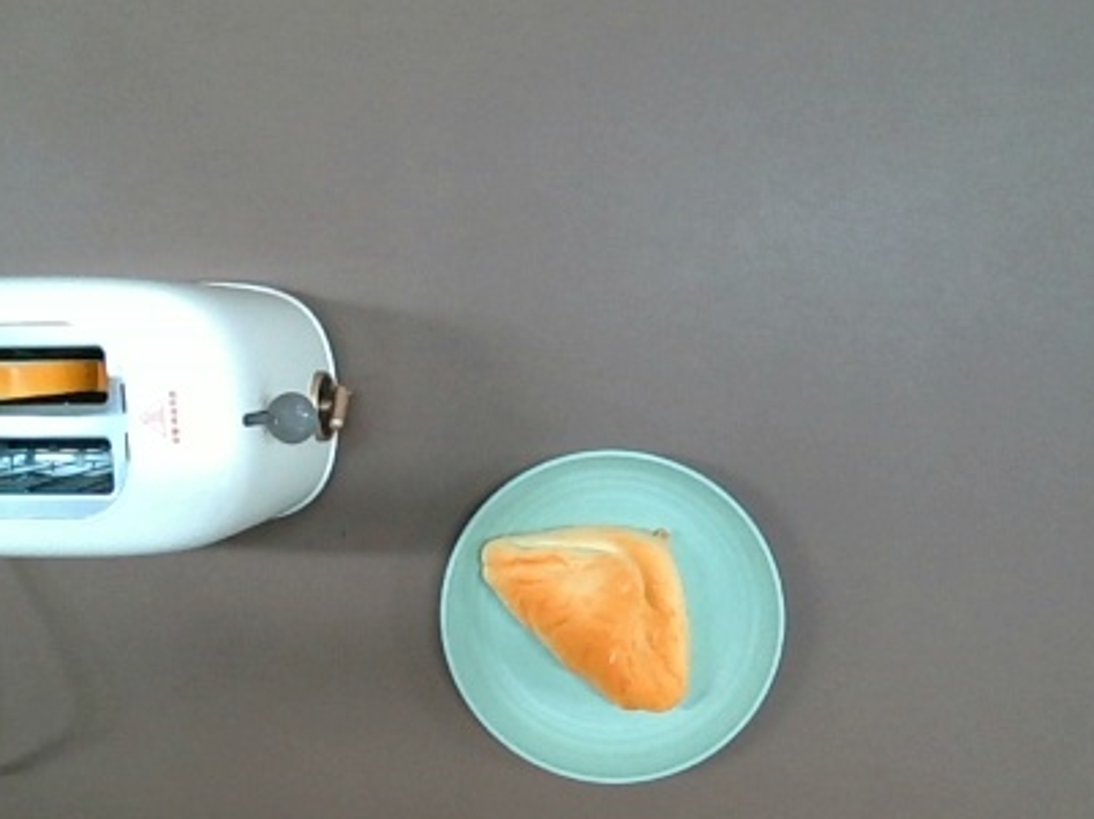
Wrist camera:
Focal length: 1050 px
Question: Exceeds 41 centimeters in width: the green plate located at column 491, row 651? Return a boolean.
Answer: false

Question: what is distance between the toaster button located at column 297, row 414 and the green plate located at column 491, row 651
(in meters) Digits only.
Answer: 0.208

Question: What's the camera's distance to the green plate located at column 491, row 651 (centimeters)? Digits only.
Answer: 63.5

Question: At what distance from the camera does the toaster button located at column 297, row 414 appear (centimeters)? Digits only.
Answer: 49.4

